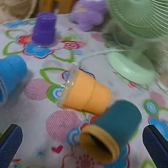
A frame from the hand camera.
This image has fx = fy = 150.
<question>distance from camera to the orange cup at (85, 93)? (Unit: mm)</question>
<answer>Around 230 millimeters.</answer>
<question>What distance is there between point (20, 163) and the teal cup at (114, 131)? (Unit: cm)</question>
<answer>Around 14.3 centimeters.</answer>
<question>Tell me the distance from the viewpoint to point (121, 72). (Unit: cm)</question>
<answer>Around 38.5 centimeters.</answer>
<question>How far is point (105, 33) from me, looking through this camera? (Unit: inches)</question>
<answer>Around 21.6 inches.</answer>
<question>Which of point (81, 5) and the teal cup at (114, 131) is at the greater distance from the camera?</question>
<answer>Point (81, 5).</answer>
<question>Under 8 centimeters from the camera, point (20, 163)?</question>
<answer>No.</answer>
